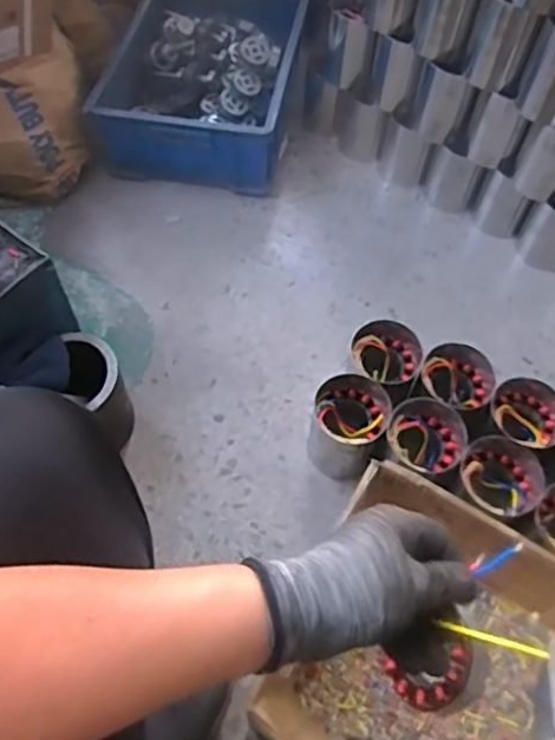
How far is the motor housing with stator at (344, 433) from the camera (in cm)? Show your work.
Edges: (349, 374), (349, 481)
Real size: about 14.0 cm
Apparent size = 481 - 374 = 107 px
Focal length: about 670 px
Depth = focal length * real size / apparent size = 670 * 14.0 / 107 = 87.7 cm
